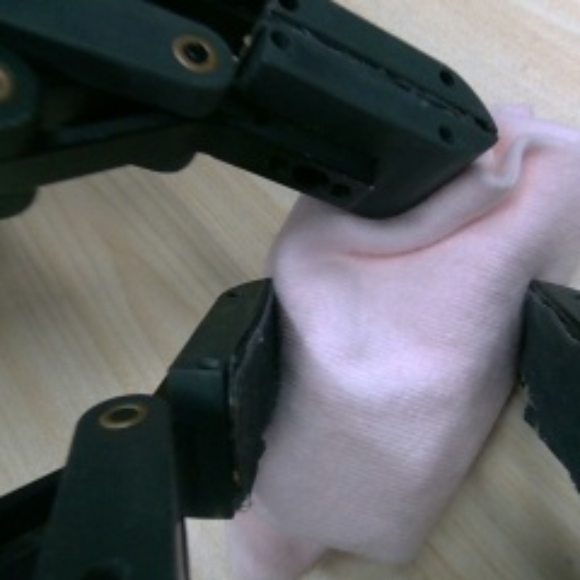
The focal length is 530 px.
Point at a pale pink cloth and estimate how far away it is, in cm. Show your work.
Location: (402, 286)
Edge pixels: (276, 285), (503, 403)
Span in the image = √((503 − 276)² + (403 − 285)²) = 256 px
Real span ≈ 4.3 cm
Depth = focal length × real span / span in the image = 530 × 4.3 / 256 = 8.9 cm
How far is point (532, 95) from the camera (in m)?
0.131
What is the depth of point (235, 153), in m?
0.073
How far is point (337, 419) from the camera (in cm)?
7.9
